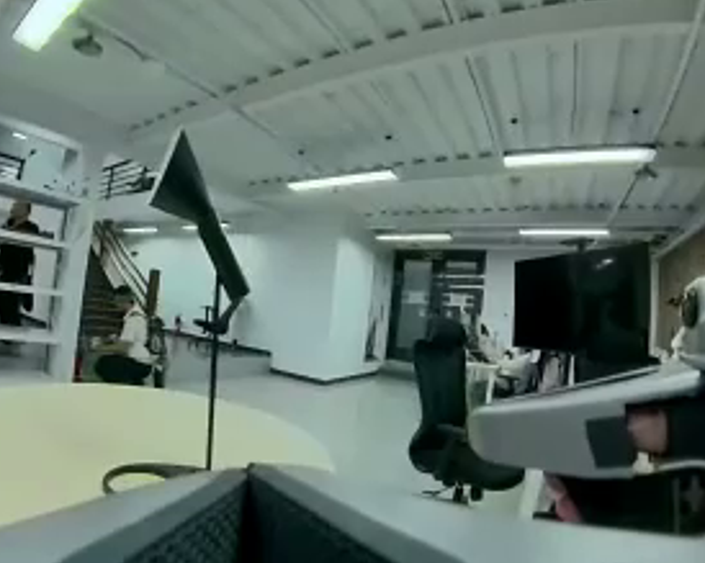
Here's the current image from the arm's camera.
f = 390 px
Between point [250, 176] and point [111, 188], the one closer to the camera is point [250, 176].
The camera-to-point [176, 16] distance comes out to 2.12 m.
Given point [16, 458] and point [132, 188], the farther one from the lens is point [132, 188].
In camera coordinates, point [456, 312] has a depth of 5.76 m.
